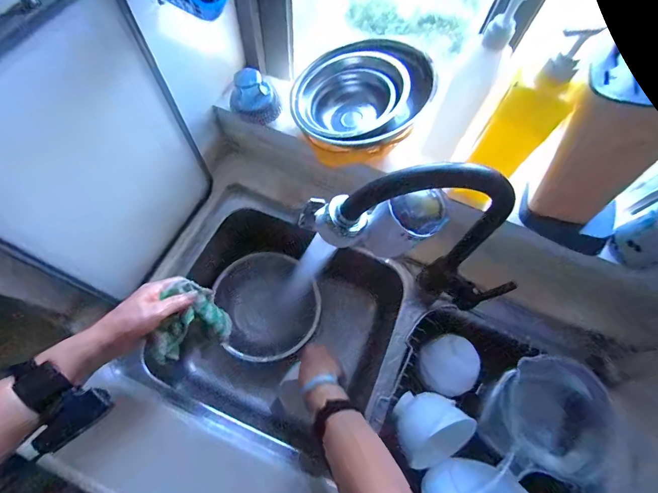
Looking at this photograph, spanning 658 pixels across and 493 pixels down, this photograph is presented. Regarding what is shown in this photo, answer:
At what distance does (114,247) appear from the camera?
492 millimetres

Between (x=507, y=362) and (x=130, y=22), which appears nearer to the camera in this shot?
(x=130, y=22)

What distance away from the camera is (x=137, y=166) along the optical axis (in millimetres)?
463

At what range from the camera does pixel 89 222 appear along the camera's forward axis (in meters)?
0.454

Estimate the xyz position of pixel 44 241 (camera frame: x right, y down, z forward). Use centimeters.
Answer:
(-34.7, -0.6, 41.9)

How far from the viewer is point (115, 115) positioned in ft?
1.331

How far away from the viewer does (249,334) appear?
0.695m

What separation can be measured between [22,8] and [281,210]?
45.5 centimetres

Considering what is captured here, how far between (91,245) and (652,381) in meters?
0.781

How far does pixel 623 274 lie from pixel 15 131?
77.5cm

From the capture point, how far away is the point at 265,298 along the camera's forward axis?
0.730m

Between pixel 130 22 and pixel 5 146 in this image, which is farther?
pixel 130 22

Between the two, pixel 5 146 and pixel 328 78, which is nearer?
pixel 5 146

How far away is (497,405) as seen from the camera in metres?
0.568

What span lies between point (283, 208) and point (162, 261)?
243mm

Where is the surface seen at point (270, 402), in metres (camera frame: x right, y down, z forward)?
(-0.116, 0.310, 0.680)

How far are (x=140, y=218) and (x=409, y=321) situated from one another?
0.468 metres

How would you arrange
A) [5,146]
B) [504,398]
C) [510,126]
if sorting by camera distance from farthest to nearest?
1. [504,398]
2. [510,126]
3. [5,146]

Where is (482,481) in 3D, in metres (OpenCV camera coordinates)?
(0.206, 0.315, 0.459)

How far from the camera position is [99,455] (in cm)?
47.7

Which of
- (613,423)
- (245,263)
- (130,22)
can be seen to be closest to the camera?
(130,22)

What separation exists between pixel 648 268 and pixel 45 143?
30.52 inches

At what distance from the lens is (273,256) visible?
2.441 feet
